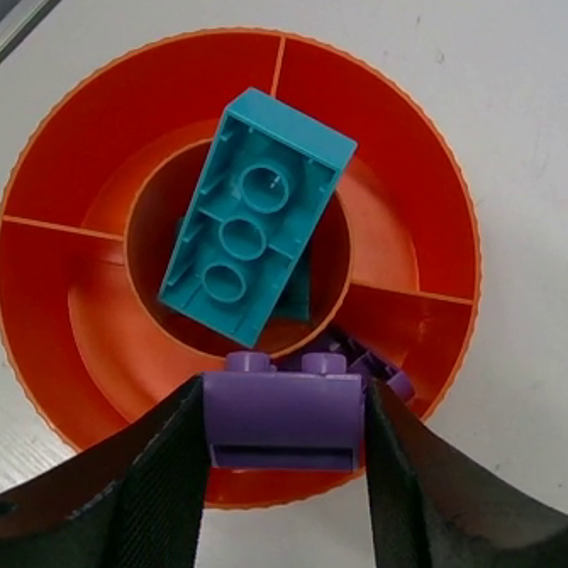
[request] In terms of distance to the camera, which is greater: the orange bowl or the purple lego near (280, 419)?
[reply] The orange bowl.
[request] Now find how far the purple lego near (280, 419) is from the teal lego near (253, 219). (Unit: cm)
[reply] Approx. 5.5 centimeters.
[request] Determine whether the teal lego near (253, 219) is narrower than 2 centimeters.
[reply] No.
